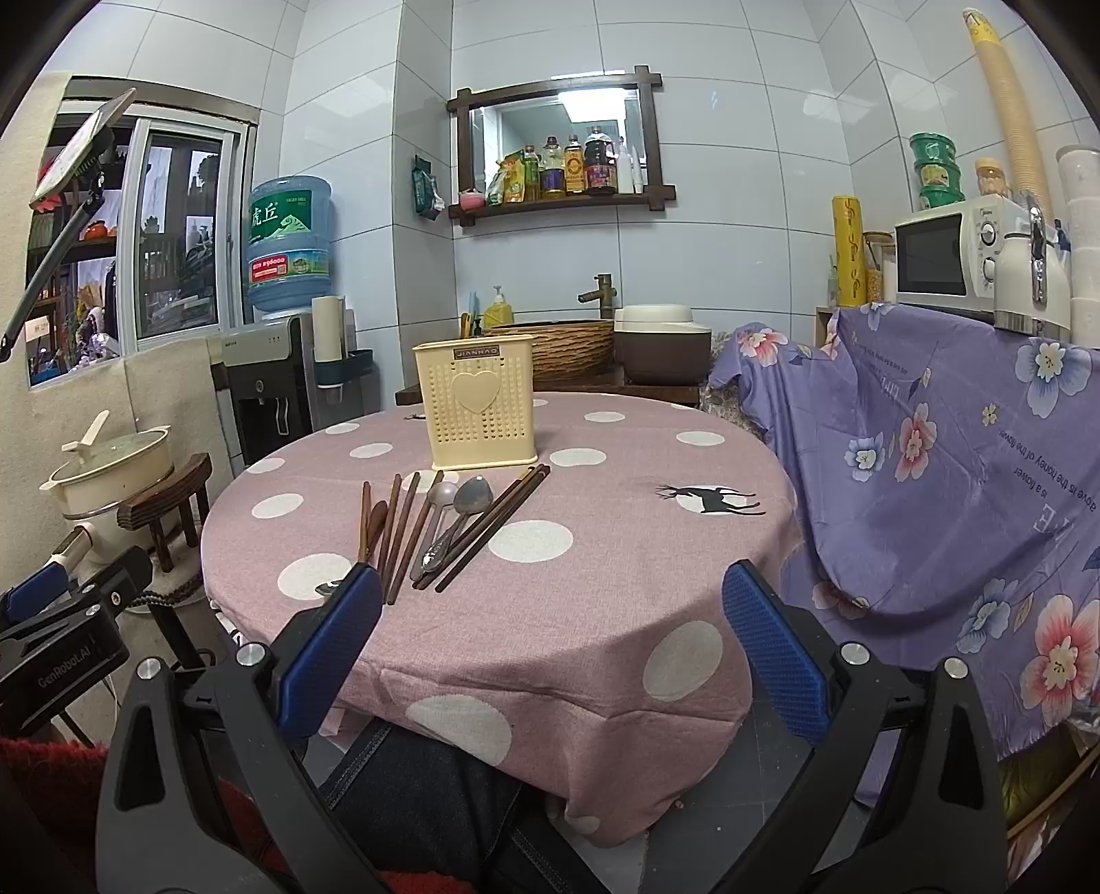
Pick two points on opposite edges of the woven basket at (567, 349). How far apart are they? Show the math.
Real size ≈ 14.6 cm
Edge pixels: (552, 322), (554, 379)
Apparent size = √((554 - 552)² + (379 - 322)²) = 57 px
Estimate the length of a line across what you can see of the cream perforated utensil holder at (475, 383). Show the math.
Real size ≈ 13.0 cm
Edge pixels: (425, 407), (532, 398)
Apparent size = √((532 - 425)² + (407 - 398)²) = 107 px
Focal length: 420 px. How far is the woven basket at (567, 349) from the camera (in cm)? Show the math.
Distance from the camera = focal length × real size / apparent size = 420 × 14.6 / 57 = 107.6 cm
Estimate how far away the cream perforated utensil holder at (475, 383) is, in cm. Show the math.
Distance from the camera = focal length × real size / apparent size = 420 × 13.0 / 107 = 51.0 cm
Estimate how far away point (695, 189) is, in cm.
117.4
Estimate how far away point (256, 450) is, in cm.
105.5
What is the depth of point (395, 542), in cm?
35.3
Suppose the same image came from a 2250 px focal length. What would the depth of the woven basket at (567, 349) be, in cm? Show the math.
Distance from the camera = focal length × real size / apparent size = 2250 × 14.6 / 57 = 576.3 cm
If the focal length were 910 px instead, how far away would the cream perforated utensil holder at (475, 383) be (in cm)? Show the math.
Distance from the camera = focal length × real size / apparent size = 910 × 13.0 / 107 = 110.6 cm
